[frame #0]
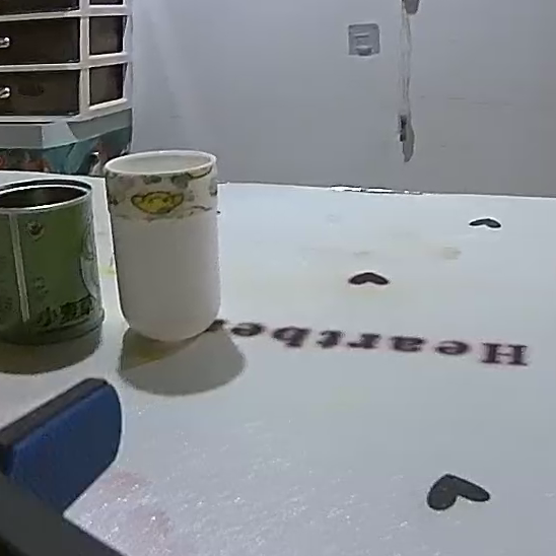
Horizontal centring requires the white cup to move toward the right.
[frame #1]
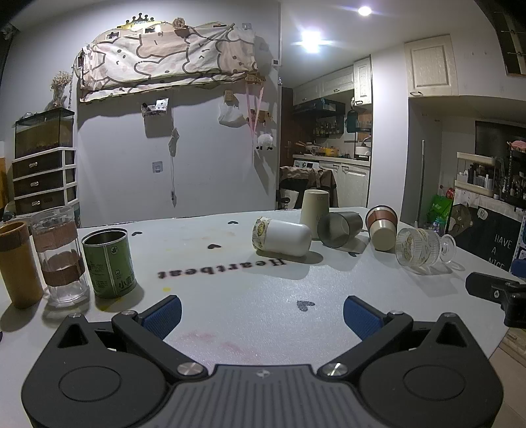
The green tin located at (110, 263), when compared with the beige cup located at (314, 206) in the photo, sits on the left.
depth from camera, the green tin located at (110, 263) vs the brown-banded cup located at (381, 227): closer
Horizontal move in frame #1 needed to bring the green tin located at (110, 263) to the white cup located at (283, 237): right.
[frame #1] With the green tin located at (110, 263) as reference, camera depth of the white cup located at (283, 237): farther.
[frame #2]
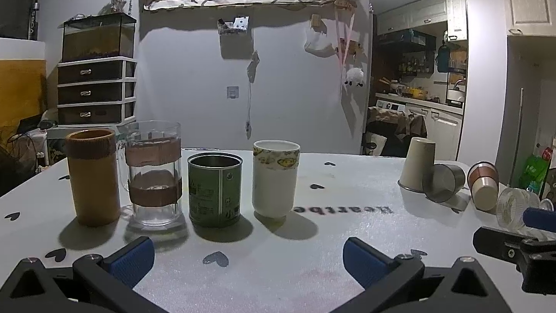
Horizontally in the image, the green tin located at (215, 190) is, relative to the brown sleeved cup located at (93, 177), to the right.
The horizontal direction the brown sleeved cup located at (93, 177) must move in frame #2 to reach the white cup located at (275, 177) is right.
